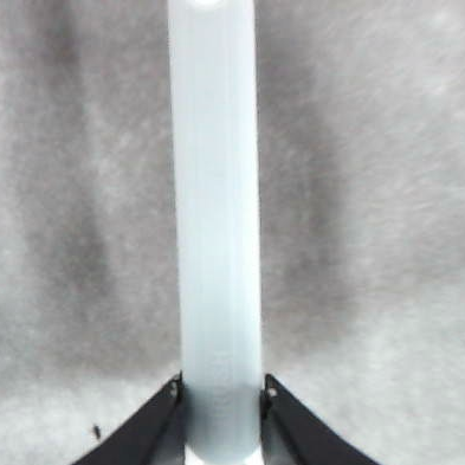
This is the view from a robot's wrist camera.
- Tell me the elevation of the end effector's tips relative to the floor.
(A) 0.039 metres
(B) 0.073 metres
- A
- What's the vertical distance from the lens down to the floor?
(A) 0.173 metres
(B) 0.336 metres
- A
